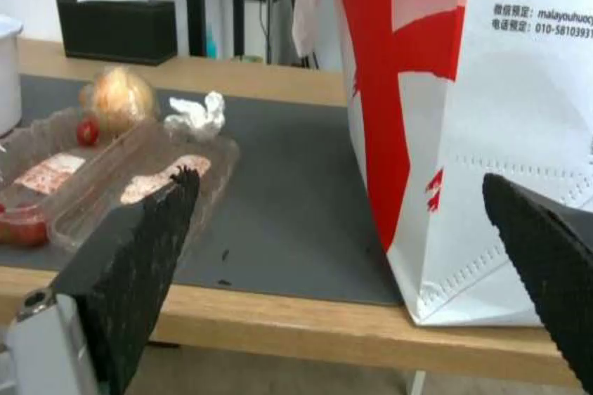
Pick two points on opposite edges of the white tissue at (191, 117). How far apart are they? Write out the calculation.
Actual size ≈ 8.1 cm
Opposite edges: (165, 122), (224, 113)
Size in pixels = √((224 - 165)² + (122 - 113)²) = 60 px
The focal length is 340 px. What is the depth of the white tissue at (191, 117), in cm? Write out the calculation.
Distance = focal length × actual size / size in pixels = 340 × 8.1 / 60 = 45.9 cm
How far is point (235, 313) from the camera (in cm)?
25.5
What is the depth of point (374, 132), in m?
0.263
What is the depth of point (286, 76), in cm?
73.4
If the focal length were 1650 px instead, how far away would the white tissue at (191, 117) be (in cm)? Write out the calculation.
Distance = focal length × actual size / size in pixels = 1650 × 8.1 / 60 = 222.8 cm
